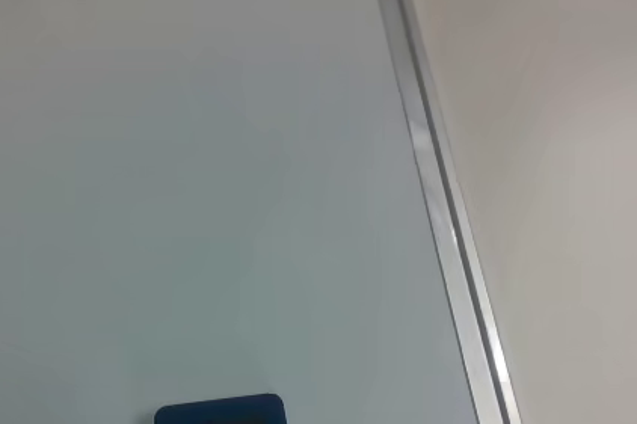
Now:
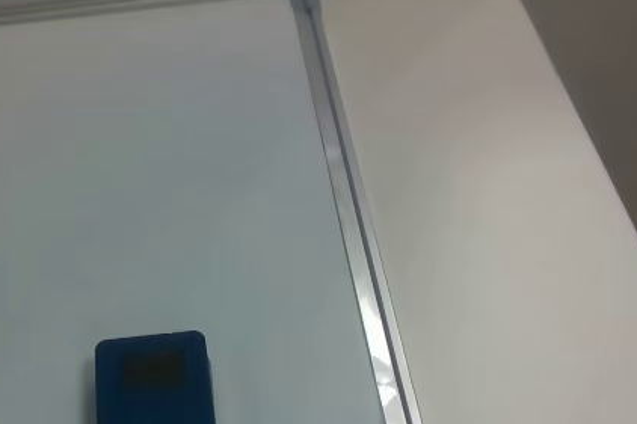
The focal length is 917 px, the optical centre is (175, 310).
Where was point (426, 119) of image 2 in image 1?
[530, 87]
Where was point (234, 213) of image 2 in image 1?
[305, 218]
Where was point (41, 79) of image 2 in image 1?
[66, 38]
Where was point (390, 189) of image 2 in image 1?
[490, 182]
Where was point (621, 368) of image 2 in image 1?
out of view
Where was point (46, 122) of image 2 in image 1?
[75, 98]
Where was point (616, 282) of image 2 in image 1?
out of view
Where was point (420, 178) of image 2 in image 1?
[526, 168]
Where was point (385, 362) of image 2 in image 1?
[494, 418]
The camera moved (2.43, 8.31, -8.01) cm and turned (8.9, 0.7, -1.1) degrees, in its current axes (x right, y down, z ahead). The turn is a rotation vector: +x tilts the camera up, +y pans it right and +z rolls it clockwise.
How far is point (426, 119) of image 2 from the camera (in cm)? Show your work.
In image 1: (530, 87)
Lens distortion: small
Corrected for the turn = (530, 87) rotated by (-8.9, -0.7, 1.1) degrees = (511, 241)
Shift in y = 241 - 119 = 122 px
Pixels from centre = 241 - 310 = -69 px
Depth = (focal length * move down - pixels from centre * move ahead) / shift = (917 * 8.31 - (-69) * (-8.01)) / 122 = (7620.27 - 552.69) / 122 = 7067.58 / 122 = 57.9 cm
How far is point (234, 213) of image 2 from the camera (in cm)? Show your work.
In image 1: (305, 218)
Lens distortion: small
Corrected for the turn = (305, 218) rotated by (-8.9, -0.7, 1.1) degrees = (294, 363)
Shift in y = 363 - 213 = 150 px
Pixels from centre = 363 - 310 = 53 px
Depth = (focal length * move down - pixels from centre * move ahead) / shift = (917 * 8.31 - 53 * (-8.01)) / 150 = (7620.27 - (-424.53)) / 150 = 8044.8 / 150 = 53.6 cm
